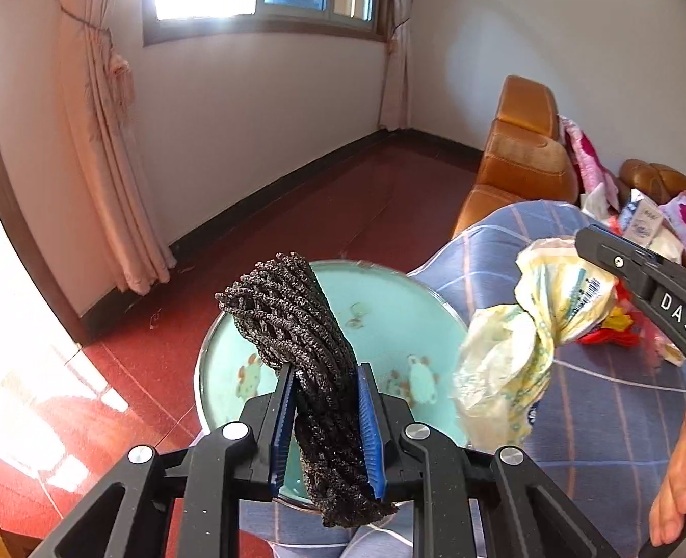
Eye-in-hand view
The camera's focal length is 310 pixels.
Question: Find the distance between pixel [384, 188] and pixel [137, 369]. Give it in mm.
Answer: 1607

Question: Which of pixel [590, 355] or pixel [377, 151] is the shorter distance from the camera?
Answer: pixel [590, 355]

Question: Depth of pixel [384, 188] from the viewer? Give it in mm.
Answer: 1852

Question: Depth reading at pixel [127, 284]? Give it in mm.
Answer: 870

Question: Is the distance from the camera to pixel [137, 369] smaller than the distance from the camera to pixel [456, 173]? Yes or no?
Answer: yes

